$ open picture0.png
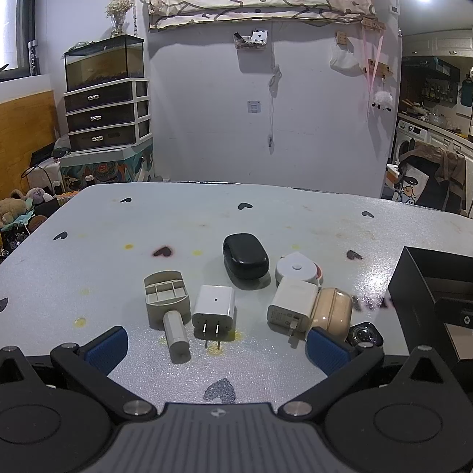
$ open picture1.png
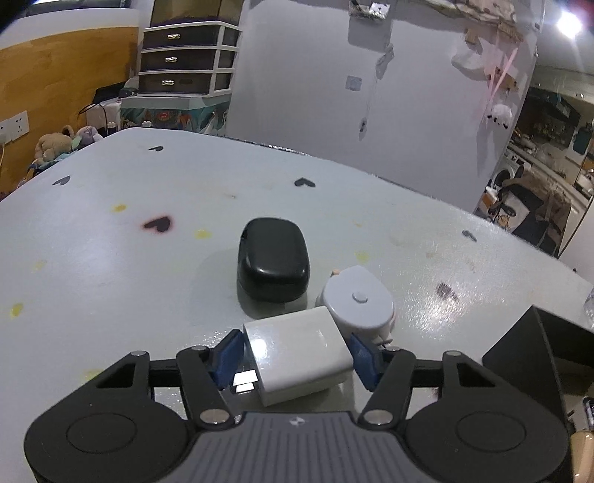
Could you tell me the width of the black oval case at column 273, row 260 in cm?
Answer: 5.0 cm
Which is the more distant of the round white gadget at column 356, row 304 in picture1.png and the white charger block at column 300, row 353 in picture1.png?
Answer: The round white gadget
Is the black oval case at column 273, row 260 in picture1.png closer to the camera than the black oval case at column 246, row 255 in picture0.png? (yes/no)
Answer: Yes
